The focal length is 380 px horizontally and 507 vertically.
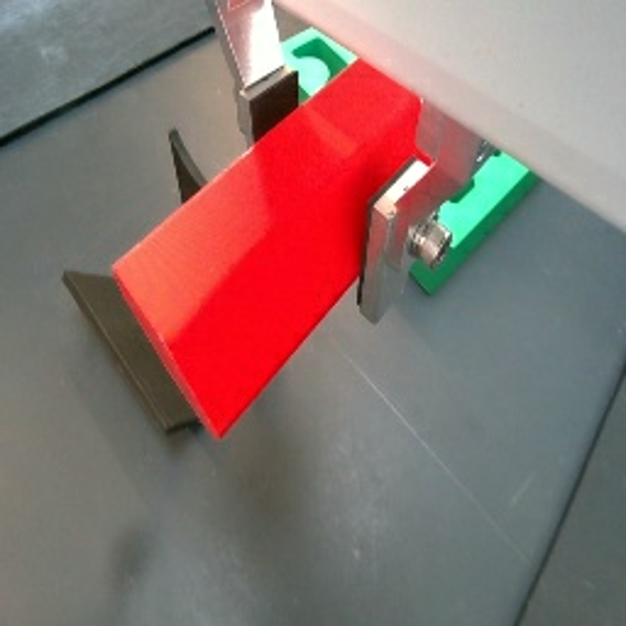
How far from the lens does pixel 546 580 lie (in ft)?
0.768

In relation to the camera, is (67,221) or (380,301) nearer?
(380,301)

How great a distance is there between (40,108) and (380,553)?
16.50 inches

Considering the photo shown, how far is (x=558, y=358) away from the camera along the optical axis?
313 mm

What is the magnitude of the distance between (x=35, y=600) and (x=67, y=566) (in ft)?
0.061

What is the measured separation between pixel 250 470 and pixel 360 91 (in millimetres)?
192

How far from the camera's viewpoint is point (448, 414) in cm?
28.5

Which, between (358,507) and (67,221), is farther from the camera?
(67,221)

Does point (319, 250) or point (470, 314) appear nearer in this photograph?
point (319, 250)

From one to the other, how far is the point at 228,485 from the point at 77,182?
0.254m

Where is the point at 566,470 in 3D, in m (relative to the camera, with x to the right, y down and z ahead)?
(0.189, 0.086, 0.275)

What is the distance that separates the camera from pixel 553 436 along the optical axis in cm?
28.5

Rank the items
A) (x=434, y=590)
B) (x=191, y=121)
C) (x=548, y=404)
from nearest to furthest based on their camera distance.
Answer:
(x=434, y=590) < (x=548, y=404) < (x=191, y=121)

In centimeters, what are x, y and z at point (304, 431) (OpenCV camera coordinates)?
(-0.1, 6.3, 27.1)

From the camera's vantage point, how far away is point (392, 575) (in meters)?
0.238

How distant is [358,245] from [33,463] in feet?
0.799

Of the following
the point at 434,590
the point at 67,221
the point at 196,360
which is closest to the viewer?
the point at 196,360

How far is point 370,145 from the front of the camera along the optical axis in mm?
130

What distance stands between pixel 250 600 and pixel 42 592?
0.394 feet

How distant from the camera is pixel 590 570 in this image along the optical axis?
22.6 centimetres

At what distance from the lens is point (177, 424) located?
23.5 cm

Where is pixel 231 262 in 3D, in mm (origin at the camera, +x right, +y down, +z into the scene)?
(-21, -11, 109)

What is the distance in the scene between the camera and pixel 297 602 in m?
0.228
